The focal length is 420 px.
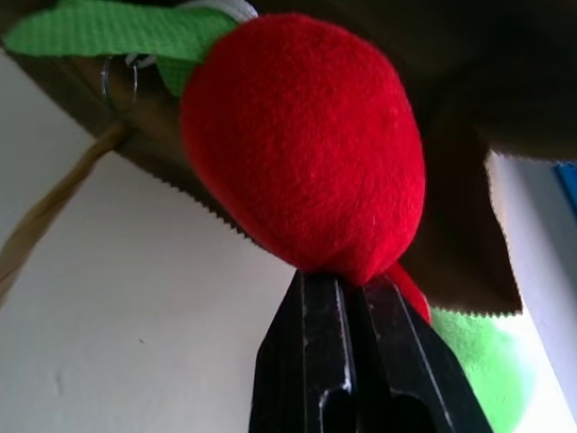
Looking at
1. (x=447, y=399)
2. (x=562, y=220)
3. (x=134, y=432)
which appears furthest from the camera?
(x=562, y=220)

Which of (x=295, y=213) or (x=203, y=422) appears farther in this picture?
(x=203, y=422)

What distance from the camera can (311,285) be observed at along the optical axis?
0.244ft

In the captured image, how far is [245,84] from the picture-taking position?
0.231ft

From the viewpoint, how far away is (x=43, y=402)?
5.61 inches

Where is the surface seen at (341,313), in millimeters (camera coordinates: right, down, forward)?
(9, 16, 68)

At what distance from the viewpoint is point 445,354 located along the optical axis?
0.210ft

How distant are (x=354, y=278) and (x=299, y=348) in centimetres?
1.9

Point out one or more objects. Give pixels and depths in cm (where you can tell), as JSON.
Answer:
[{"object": "light-green plush toy", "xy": [489, 359]}, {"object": "red chili plush toy", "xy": [303, 146], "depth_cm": 6.8}]

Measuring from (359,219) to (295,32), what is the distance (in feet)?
0.11

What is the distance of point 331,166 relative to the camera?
7.0 centimetres

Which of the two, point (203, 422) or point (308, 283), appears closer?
point (308, 283)

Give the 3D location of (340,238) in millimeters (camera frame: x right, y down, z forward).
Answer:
(9, 4, 73)

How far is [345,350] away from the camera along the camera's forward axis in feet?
0.20

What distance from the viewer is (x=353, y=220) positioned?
0.07 meters

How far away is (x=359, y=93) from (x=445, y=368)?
48 mm

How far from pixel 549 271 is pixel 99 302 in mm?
294

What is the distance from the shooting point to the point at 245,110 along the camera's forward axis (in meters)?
0.07
